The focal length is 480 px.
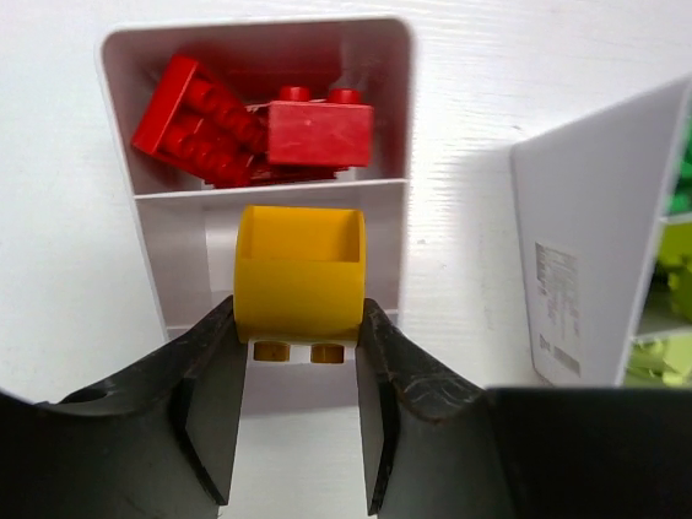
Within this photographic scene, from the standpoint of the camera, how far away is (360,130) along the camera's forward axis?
147mm

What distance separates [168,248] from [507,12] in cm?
23.2

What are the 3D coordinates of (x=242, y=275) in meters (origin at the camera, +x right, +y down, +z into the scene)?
(-0.027, 0.004, 0.125)

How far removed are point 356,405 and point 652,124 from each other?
159 mm

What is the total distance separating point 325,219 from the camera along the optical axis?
0.138 meters

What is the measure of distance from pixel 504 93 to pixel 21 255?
292 millimetres

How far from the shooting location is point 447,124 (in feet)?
0.921

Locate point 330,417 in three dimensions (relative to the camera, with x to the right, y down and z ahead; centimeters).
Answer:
(-0.9, 9.4, 28.8)

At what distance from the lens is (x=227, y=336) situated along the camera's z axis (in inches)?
4.41

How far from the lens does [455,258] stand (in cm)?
28.8

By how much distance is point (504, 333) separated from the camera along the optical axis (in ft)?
0.968

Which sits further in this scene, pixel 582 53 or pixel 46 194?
pixel 582 53

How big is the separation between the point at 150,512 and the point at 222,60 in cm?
13.8

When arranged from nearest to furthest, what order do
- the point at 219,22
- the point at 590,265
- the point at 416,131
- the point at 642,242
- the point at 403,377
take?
the point at 403,377
the point at 219,22
the point at 642,242
the point at 590,265
the point at 416,131

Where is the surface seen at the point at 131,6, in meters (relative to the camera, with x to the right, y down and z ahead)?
(-0.118, -0.140, 0.256)

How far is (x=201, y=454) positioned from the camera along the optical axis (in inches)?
3.47

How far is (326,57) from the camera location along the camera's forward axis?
0.167 m

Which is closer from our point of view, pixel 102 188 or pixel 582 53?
pixel 102 188

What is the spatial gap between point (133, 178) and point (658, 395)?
15.6cm

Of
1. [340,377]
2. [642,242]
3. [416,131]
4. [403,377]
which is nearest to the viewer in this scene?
[403,377]

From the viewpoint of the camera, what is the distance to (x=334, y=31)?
5.74 inches

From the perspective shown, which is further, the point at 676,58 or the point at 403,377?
the point at 676,58

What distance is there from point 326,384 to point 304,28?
16.9 cm
